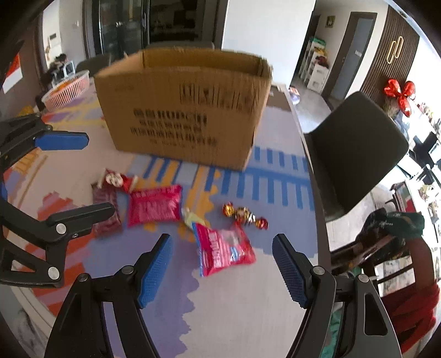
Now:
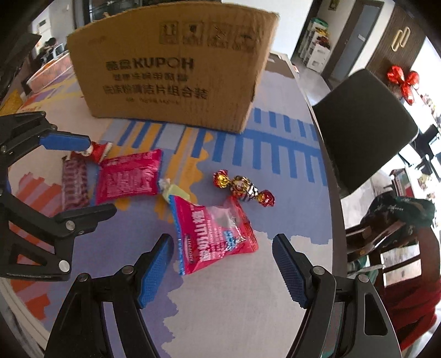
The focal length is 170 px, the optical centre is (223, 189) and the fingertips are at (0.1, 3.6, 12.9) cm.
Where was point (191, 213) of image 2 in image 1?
[207, 234]
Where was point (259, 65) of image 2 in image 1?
[256, 121]
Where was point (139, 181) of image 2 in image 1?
[165, 210]
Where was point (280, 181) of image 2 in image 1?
[273, 209]
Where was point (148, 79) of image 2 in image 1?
[170, 127]
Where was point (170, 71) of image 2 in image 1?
[188, 123]
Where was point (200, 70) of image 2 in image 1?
[211, 124]
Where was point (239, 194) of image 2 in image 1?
[241, 221]
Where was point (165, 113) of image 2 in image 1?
[182, 154]
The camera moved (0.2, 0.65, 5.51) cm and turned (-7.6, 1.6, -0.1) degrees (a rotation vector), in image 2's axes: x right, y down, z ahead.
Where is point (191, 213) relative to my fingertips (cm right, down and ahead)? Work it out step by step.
Same point in image 1: (207, 234)
Lens distortion: small
Without the rotation = (207, 234) rotated by (7.6, -1.6, 0.1) degrees = (203, 211)
Disparity in x = 203 - 191 = 12 px
Pixels from centre = 203 - 223 = -20 px
Depth = (focal length · move right - pixels from centre · move ahead) / disparity = (170 · 0.2 - (-20) · 5.51) / 12 = (34 - (-110.2)) / 12 = 144.2 / 12 = 12.0 cm
Right of the camera = (x - centre x) · depth / focal length = (191 - 223) · 12.0 / 170 = -2.3 cm
Down from the camera = (y - centre y) · depth / focal length = (213 - 189) · 12.0 / 170 = 1.7 cm
Offset = (right, down, depth) - fingertips = (-2.3, 1.7, 12.0) - (0.1, 3.6, 12.9) = (-2.4, -1.9, -0.9) cm
Would the fingertips close on that exact spot? no
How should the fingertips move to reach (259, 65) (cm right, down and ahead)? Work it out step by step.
Same point in image 1: (256, 121)
Lens distortion: too large to triangulate
Depth ≈ 11.6 cm
Right of the camera ≈ 3.2 cm
Down from the camera ≈ -10.8 cm
Offset = (right, down, depth) - fingertips = (3.2, -10.8, 11.6) - (0.1, 3.6, 12.9) = (3.1, -14.4, -1.3) cm
Would the fingertips close on that exact spot? no
